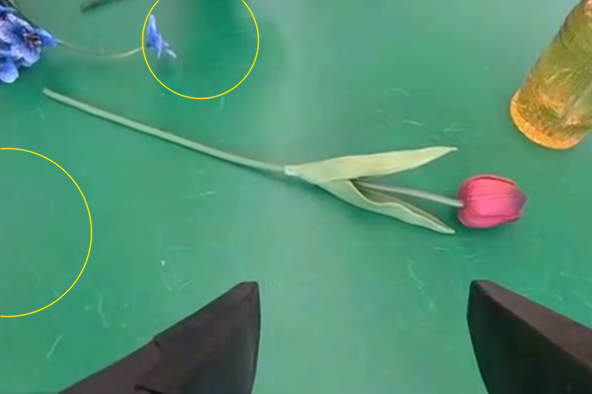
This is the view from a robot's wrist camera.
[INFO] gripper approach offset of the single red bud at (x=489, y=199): 19 cm
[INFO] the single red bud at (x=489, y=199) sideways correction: right 10 cm
